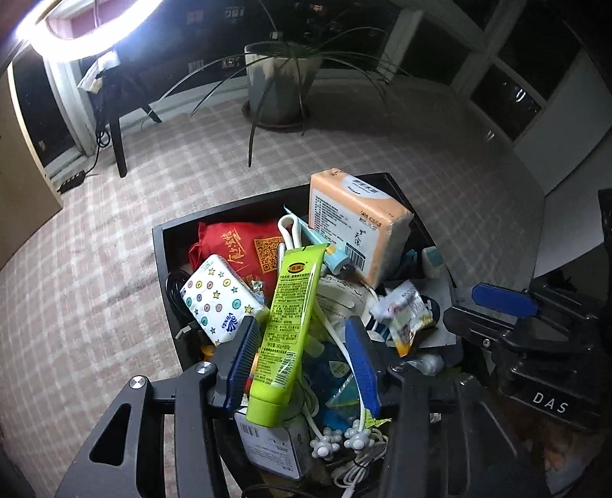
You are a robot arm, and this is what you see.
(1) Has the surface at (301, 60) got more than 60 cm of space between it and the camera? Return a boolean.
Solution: false
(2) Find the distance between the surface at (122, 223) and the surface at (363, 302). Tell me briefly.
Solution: About 32.0 cm apart.
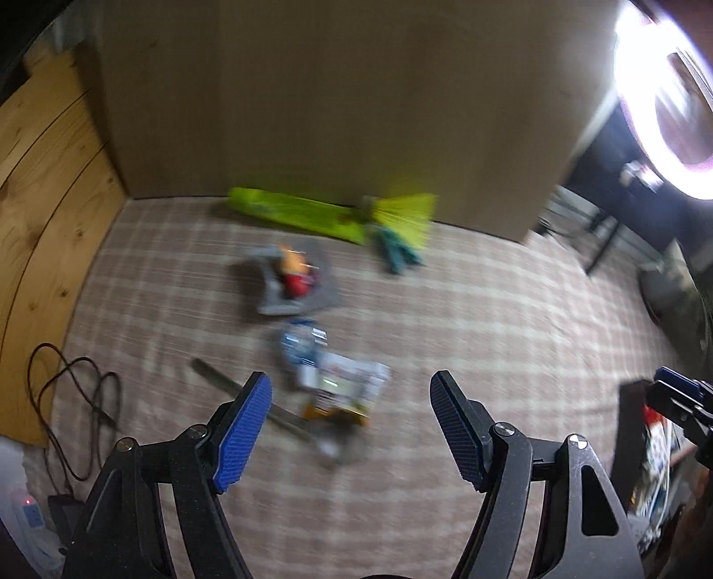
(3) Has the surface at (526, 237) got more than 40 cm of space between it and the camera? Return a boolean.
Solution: false
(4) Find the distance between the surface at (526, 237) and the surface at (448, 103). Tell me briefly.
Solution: About 20.0 cm apart.
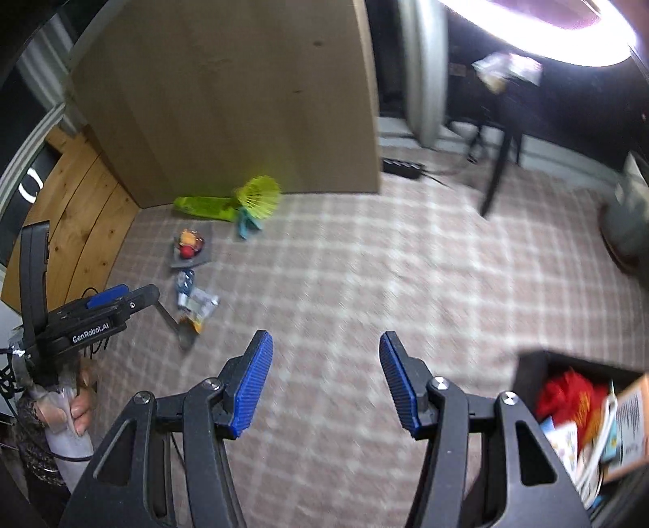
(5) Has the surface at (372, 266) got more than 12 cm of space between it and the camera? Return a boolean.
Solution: true
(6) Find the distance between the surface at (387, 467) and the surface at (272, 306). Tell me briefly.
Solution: About 23.0 cm apart.
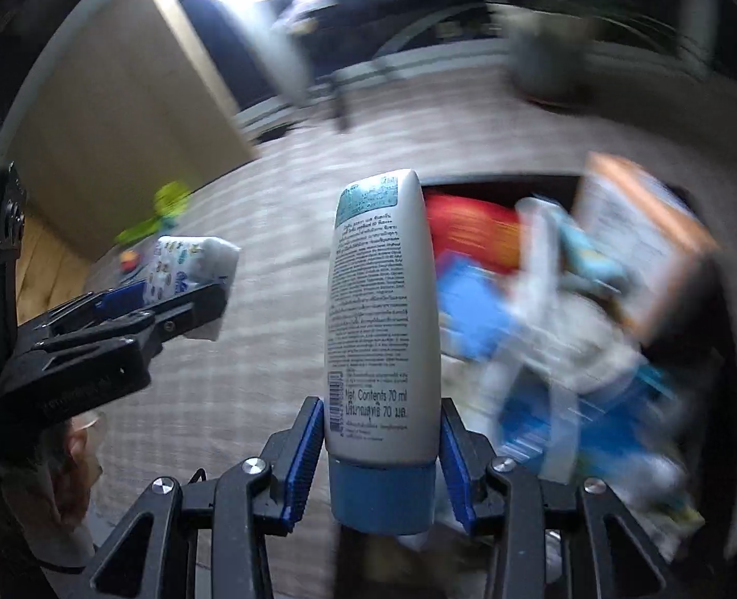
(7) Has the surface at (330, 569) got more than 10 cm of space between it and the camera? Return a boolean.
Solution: true
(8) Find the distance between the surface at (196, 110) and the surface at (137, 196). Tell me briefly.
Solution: About 22.1 cm apart.
